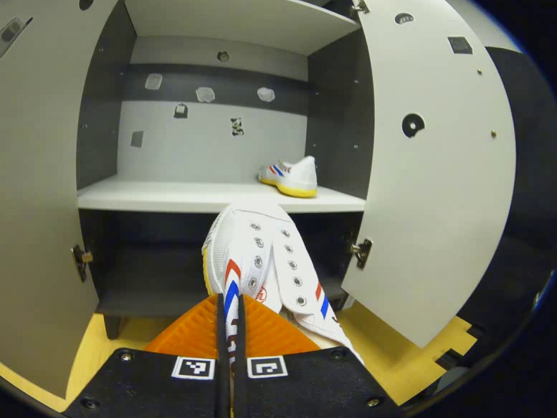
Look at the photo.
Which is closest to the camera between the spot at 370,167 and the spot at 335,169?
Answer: The spot at 370,167 is the nearer one.
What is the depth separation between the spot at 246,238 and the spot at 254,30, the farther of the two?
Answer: It's 23 cm deeper.
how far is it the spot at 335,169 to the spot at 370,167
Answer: That's roughly 12 cm.
